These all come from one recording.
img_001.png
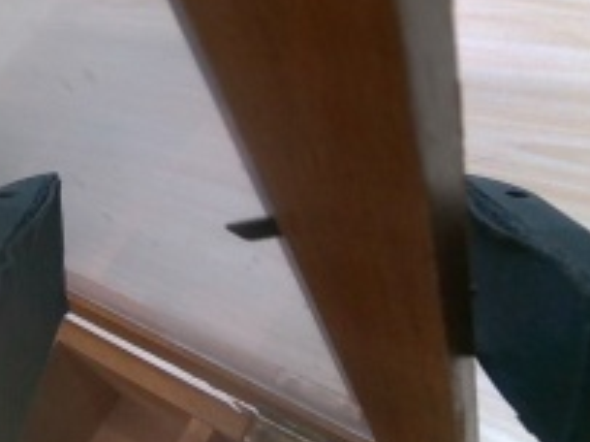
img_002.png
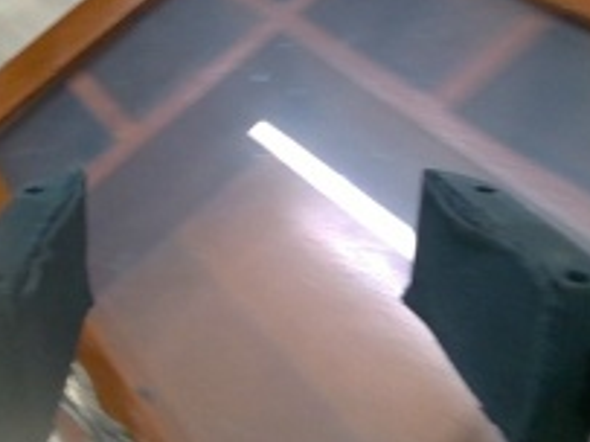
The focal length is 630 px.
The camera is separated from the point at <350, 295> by 0.207 m.
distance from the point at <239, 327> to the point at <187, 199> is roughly 0.056 m
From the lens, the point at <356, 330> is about 0.202 m away.
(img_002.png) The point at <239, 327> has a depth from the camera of 0.210 m.
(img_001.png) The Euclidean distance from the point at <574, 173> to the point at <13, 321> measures 0.231 m.
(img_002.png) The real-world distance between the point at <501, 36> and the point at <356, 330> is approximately 0.119 m.
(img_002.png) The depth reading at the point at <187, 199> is 0.237 m.
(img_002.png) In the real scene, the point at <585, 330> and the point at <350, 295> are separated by 0.132 m, point to point.
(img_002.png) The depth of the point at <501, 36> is 0.236 m.
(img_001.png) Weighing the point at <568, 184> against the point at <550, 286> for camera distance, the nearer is the point at <550, 286>.
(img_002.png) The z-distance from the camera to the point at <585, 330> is 0.076 m.
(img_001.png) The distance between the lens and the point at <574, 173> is 0.254 m.
